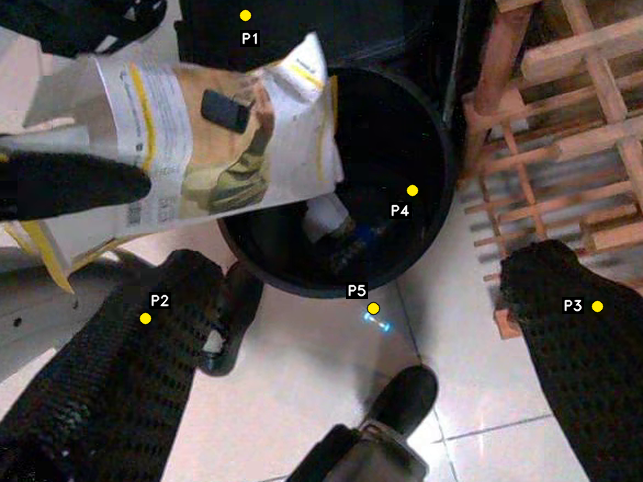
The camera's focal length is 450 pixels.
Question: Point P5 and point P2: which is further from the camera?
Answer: Point P5 is further.

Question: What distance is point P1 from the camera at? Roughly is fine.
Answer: The camera is 51 cm from point P1.

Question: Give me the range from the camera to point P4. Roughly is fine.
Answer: Around 63 cm.

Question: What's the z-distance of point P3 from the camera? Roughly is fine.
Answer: The depth is 7 cm.

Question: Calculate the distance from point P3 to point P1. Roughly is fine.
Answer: Close to 54 cm.

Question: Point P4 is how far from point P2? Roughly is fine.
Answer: I get 59 cm.

